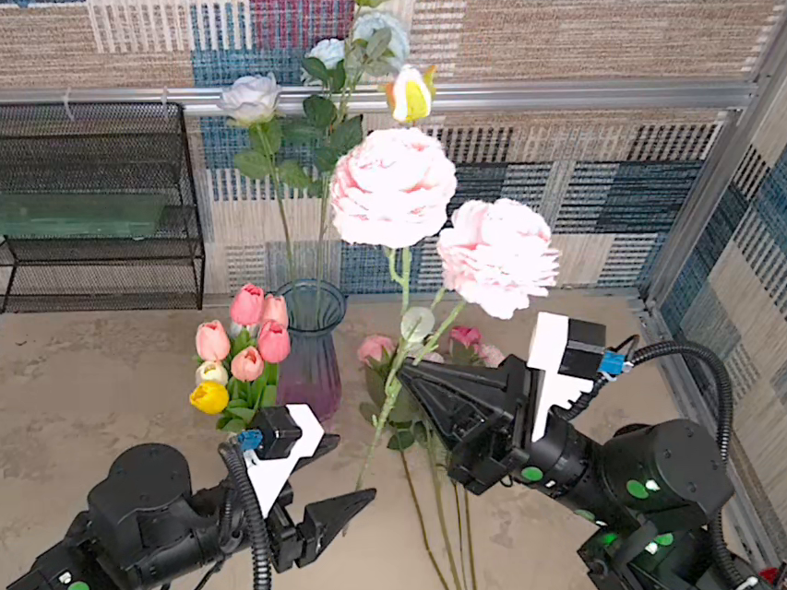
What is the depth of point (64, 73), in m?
0.938
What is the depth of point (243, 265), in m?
1.221
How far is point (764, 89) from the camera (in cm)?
94.4
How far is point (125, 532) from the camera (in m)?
0.476
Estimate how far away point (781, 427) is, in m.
0.967
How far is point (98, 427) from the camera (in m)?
1.069
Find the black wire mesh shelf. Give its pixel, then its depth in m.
(55, 204), 1.077 m
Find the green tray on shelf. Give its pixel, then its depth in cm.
(31, 214), 99.4 cm
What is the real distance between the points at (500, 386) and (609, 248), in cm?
80.7
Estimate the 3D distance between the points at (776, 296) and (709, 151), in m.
0.249
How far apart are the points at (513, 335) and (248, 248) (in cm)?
47.6
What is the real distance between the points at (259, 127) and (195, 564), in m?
0.552
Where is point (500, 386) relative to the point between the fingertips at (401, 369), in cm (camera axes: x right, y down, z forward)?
7.2, 1.3, -1.4
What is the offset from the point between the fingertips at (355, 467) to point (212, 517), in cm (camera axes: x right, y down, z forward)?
-11.8, 2.9, -7.2
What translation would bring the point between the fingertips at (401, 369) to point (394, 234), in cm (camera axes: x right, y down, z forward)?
-2.3, -8.2, -11.9
